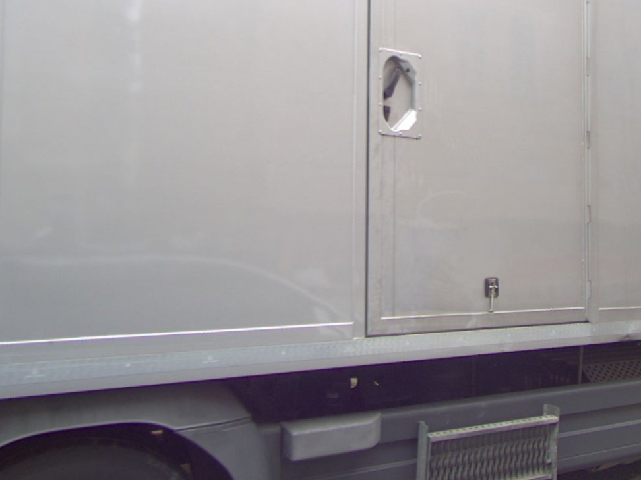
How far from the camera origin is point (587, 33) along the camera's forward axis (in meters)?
2.64

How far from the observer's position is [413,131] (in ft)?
7.58

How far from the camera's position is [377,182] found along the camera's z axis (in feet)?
7.26

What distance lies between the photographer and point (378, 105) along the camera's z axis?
225 cm

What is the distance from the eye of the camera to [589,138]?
2.67m

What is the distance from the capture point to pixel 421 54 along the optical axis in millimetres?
2271

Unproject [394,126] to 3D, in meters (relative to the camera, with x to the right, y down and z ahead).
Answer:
(0.26, -0.39, 2.28)

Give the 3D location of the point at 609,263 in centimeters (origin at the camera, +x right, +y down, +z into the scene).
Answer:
(120, 10, 265)

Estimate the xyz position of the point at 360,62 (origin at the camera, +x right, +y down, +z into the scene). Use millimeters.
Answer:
(138, -582, 2184)

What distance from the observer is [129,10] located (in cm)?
183

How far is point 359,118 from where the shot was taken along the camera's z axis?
2.18m

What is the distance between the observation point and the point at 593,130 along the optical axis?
270 centimetres
